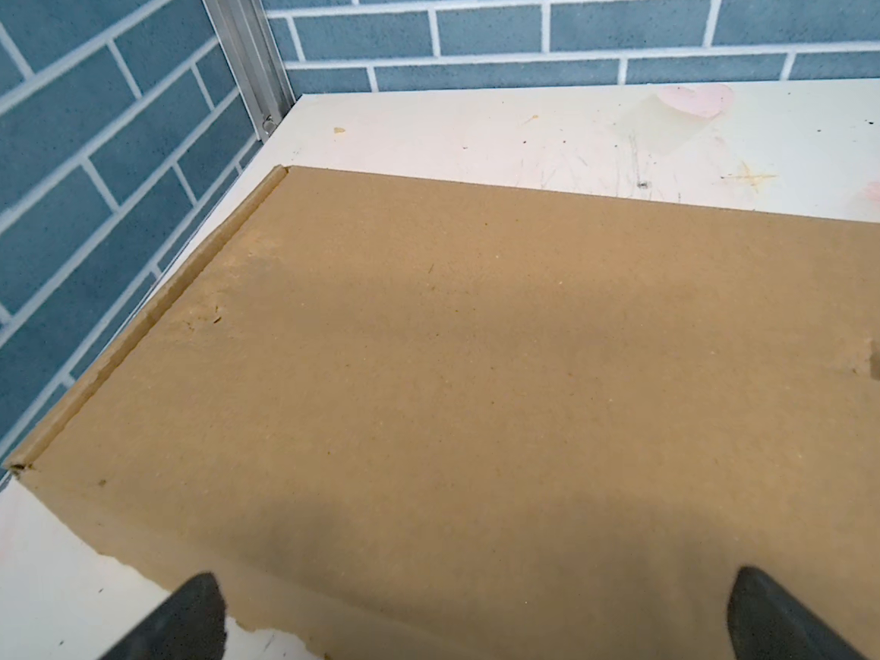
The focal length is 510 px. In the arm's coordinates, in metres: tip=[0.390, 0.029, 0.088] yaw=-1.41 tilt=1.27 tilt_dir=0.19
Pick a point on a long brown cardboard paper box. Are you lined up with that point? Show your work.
Long brown cardboard paper box: pixel (472, 414)
Where the gripper would land if lowered straight down: (475, 641)
Offset right in the picture ≈ 0.000 m
Offset up in the picture ≈ 0.056 m
Picture right, in the arm's axes = (cos(yaw), sin(yaw)) = (cos(-1.41), sin(-1.41)) = (0.160, -0.987)
Picture up, in the arm's axes = (-sin(yaw), cos(yaw)) = (0.987, 0.160)
Move = offset right · picture right + offset up · picture up = 0.000 · (0.160, -0.987) + 0.056 · (0.987, 0.160) = (0.055, 0.009) m
New position = tip + move = (0.390, 0.029) + (0.055, 0.009) = (0.445, 0.038) m
Distance to move = √(0.055² + 0.009²) = 0.056 m
Lined up (within 0.02 m)? 0.056 ≥ 0.02, so no
